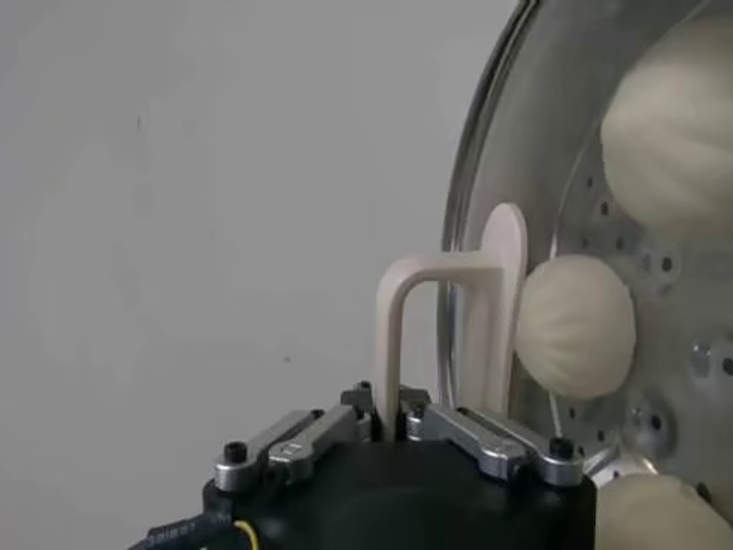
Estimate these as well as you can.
I need to know if the point at column 221, row 100 is closer than 30 cm to the camera. (Y/N)
N
Guess how far the point at column 651, row 153 is from the lens. (Unit: cm) Reply in plain English.
Looking through the camera, the point at column 651, row 153 is about 16.6 cm away.
If I'm looking through this camera, how far away is the point at column 665, row 508 in cm? Reply in plain English.
The camera sees the point at column 665, row 508 at a depth of 19.2 cm.
What is the depth value of the point at column 484, row 39 in cm? Reply in plain English.
Measured from the camera, the point at column 484, row 39 is 48.2 cm away.
What is the direct line distance between the point at column 448, row 96 and the point at column 665, row 429 in cm? Reply in plain English.
The point at column 665, row 429 lies at a distance from the point at column 448, row 96 of about 36.2 cm.
how far apart the point at column 665, row 508 and the point at column 651, row 153
(Unit: cm) Reply in plain English.
The distance of the point at column 665, row 508 from the point at column 651, row 153 is about 13.7 cm.
